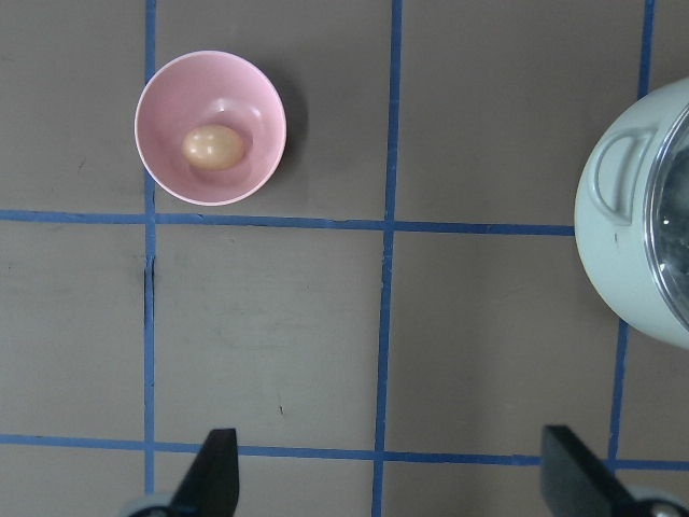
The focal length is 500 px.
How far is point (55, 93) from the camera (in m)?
0.496
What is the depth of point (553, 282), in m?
0.501
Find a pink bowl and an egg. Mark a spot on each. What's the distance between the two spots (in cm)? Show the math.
Pink bowl: pixel (207, 86), depth ≈ 46.9 cm
Egg: pixel (211, 148), depth ≈ 46.2 cm
Offset across the image ≈ 6.0 cm
Depth offset = 46.9 − 46.2 = 0.7 cm
Straight-line distance = √(offset across the image² + depth offset²) = √(6.0² + 0.7²) = 6.0 cm
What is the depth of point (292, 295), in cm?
50.7
